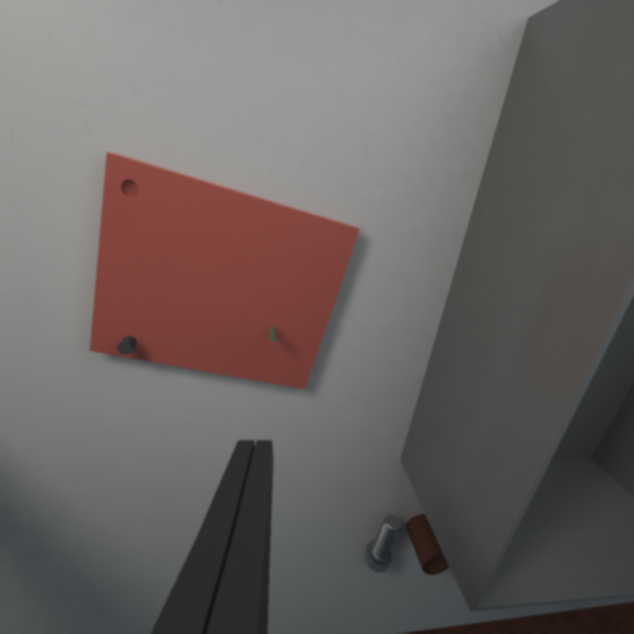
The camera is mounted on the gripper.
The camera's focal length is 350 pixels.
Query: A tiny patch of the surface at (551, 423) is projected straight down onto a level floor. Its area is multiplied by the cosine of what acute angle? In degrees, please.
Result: 90
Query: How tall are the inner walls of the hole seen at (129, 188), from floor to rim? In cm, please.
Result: 0.3
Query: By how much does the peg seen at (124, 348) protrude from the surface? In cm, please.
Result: 1.1
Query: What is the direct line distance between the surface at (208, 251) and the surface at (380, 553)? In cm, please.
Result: 38.5
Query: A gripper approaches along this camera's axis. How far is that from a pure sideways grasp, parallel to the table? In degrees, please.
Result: 65
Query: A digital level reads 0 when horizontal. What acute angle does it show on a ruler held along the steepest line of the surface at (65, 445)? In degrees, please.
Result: 0
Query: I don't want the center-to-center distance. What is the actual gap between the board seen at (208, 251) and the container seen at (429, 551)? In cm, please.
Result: 24.2
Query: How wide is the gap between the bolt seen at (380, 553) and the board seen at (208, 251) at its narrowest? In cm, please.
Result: 20.5
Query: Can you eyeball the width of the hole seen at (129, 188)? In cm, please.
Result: 1.1
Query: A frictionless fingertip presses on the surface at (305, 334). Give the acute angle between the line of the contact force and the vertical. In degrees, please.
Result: 0
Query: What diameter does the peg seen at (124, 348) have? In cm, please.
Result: 1.1
